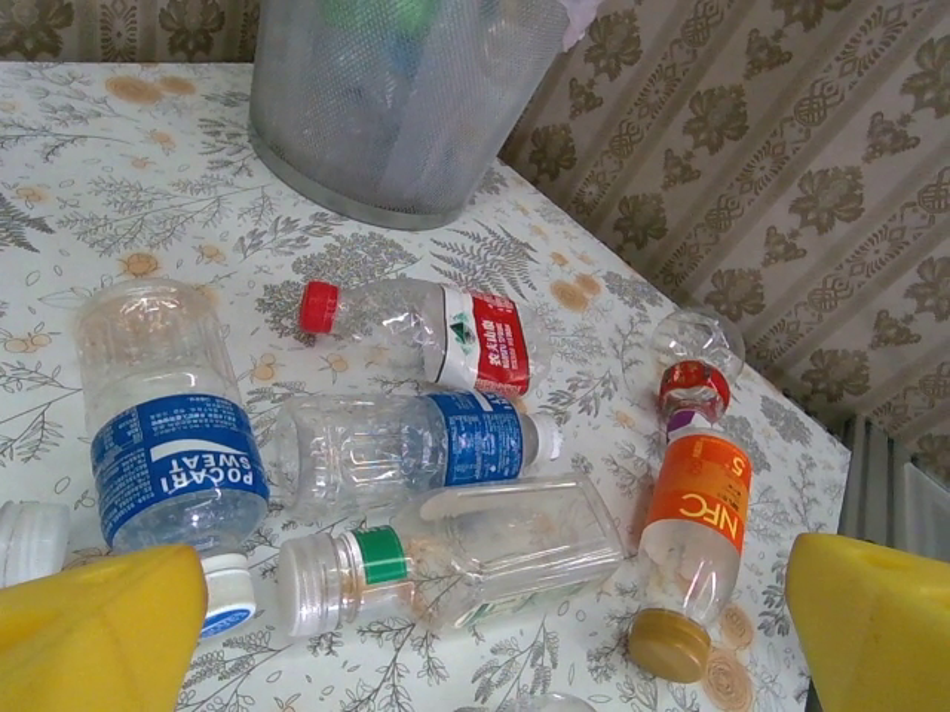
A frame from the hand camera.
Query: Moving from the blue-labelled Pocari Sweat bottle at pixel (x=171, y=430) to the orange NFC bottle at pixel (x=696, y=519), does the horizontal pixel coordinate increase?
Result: Yes
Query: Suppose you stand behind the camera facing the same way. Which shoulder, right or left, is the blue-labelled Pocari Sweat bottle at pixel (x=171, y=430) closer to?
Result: Left
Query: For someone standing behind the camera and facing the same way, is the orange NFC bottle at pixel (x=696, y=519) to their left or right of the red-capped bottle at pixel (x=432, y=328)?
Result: Right
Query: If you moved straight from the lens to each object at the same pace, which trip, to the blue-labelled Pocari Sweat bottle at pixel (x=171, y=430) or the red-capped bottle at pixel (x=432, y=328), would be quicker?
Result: The blue-labelled Pocari Sweat bottle
